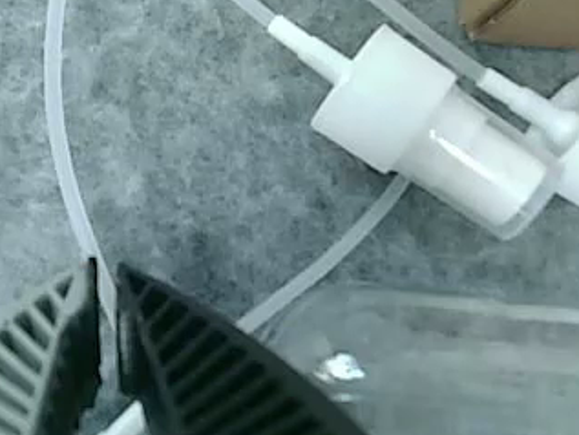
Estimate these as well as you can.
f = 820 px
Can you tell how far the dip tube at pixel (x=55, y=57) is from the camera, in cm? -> 17.4
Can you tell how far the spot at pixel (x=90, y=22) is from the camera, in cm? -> 17.7
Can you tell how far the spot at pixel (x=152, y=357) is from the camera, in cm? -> 11.4
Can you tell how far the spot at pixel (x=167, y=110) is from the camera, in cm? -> 17.8
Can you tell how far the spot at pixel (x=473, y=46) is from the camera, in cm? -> 19.4
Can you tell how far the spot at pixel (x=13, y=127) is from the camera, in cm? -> 17.0
